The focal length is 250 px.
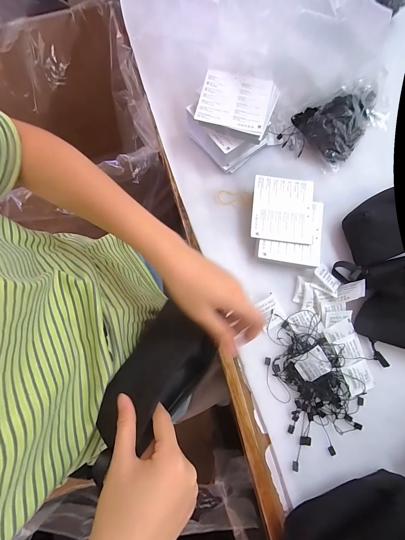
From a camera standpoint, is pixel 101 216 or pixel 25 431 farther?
pixel 101 216

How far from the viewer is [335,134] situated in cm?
38.5

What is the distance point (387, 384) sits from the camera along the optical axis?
1.214 ft

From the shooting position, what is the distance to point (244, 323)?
0.27m

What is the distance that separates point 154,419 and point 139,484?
1.90 inches

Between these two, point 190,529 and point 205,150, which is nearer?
point 205,150

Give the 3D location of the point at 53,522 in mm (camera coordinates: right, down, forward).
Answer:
(-333, 564, 556)

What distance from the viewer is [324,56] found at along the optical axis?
0.36 m

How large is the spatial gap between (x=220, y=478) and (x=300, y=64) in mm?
745

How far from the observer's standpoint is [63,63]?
2.356 ft

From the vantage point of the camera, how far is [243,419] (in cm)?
34.3

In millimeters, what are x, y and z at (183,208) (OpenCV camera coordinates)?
(-30, -101, 405)

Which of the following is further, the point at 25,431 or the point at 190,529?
the point at 190,529

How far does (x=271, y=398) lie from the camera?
34.5 centimetres

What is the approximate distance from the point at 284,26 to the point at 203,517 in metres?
0.80

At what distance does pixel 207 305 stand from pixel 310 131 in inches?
13.26

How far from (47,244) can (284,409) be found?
0.38 m

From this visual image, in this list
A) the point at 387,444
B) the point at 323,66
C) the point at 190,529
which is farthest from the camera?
the point at 190,529

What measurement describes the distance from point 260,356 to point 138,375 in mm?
169

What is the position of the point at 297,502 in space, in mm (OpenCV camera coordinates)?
(120, 292, 314)

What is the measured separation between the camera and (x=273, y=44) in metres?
0.35

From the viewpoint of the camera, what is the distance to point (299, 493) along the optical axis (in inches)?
12.47

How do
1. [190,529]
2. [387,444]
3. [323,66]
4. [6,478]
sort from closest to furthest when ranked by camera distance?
[6,478], [387,444], [323,66], [190,529]
